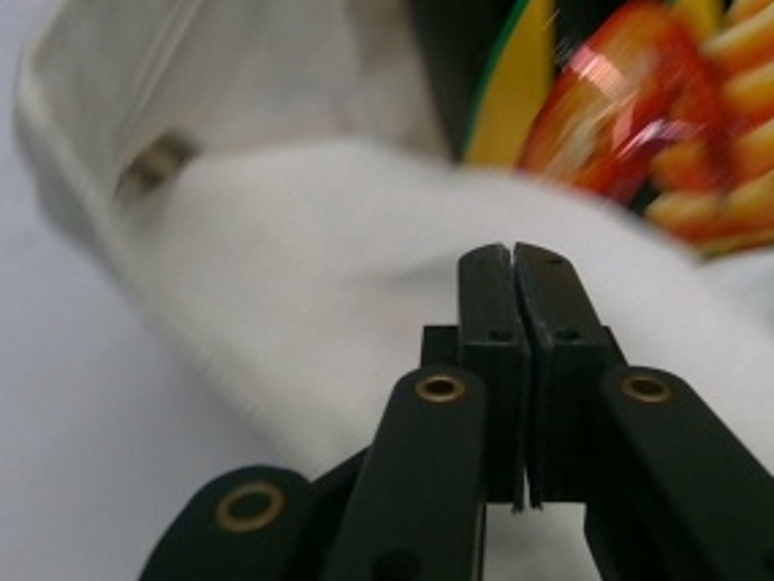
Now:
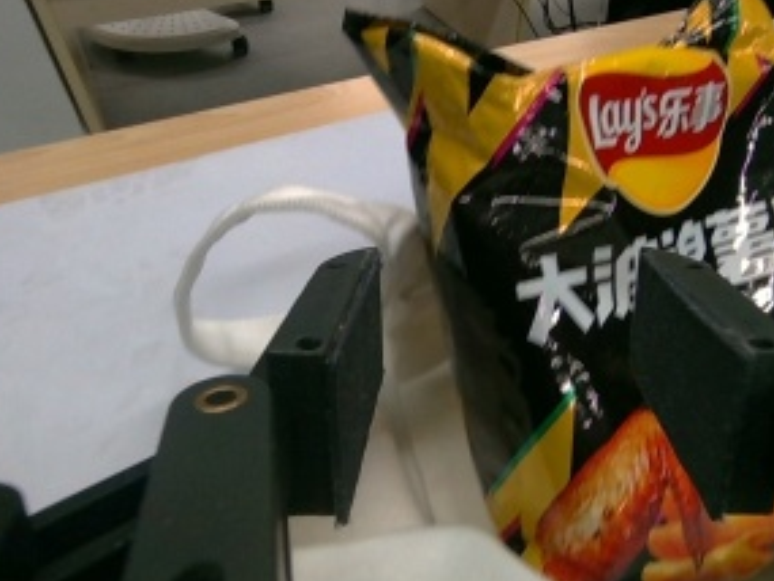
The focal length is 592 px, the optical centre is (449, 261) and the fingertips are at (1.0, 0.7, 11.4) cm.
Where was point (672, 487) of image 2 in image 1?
[689, 93]
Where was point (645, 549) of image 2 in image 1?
[650, 177]
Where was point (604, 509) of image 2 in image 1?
[595, 124]
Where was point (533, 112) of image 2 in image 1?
out of view
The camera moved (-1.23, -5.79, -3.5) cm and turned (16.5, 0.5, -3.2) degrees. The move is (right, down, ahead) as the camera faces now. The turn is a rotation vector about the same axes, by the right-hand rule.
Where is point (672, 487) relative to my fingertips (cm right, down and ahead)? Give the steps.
In image 1: (689, 93)
Lens distortion: small
With the camera's turn undone = (689, 93) rotated by (-16.5, -0.5, 3.2) degrees = (679, 281)
Disparity in y = 281 - 487 = -206 px
Pixels from centre = 281 - 261 = 20 px
Depth = (focal length · move down - pixels from centre · move ahead) / disparity = (592 · (-5.79) - 20 · (-3.5)) / (-206) = (-3427.68 - (-70)) / (-206) = -3357.68 / (-206) = 16.3 cm
Right of the camera = (x - centre x) · depth / focal length = (672 - 449) · 16.3 / 592 = 6.1 cm
Down from the camera = (y - centre y) · depth / focal length = (487 - 261) · 16.3 / 592 = 6.2 cm
Offset = (right, down, depth) - fingertips = (6.1, 6.2, 16.3) - (1.0, 0.7, 11.4) = (5.1, 5.5, 4.9) cm
Would closing now pinch that exact spot? no
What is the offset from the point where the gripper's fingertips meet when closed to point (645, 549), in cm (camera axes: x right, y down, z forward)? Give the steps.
In image 1: (650, 177)
Lens distortion: small
With the camera's turn undone = (650, 177) rotated by (-16.5, -0.5, 3.2) degrees = (645, 360)
Disparity in y = 360 - 549 = -189 px
Pixels from centre = 360 - 261 = 99 px
Depth = (focal length · move down - pixels from centre · move ahead) / disparity = (592 · (-5.79) - 99 · (-3.5)) / (-189) = (-3427.68 - (-346.5)) / (-189) = -3081.18 / (-189) = 16.3 cm
Right of the camera = (x - centre x) · depth / focal length = (645 - 449) · 16.3 / 592 = 5.4 cm
Down from the camera = (y - centre y) · depth / focal length = (549 - 261) · 16.3 / 592 = 7.9 cm
Offset = (right, down, depth) - fingertips = (5.4, 7.9, 16.3) - (1.0, 0.7, 11.4) = (4.4, 7.2, 4.9) cm
Would closing now pinch that exact spot? no
